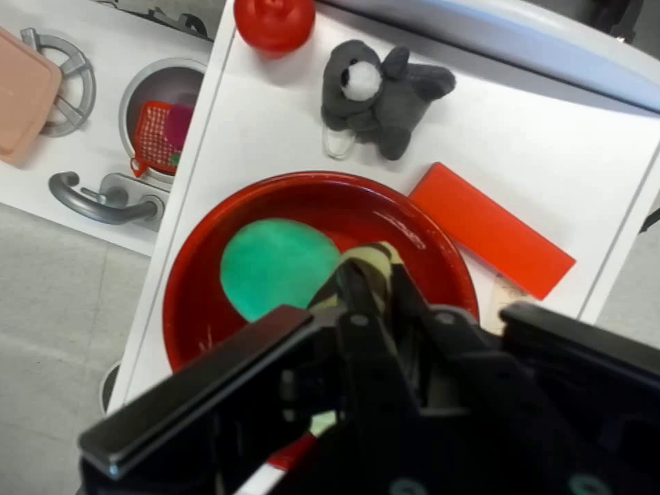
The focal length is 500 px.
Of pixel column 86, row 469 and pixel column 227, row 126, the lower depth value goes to pixel column 86, row 469.
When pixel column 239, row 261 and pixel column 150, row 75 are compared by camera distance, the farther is pixel column 150, row 75.
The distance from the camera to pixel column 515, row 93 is 286 mm.
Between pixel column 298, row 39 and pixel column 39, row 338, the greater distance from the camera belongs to pixel column 39, row 338.
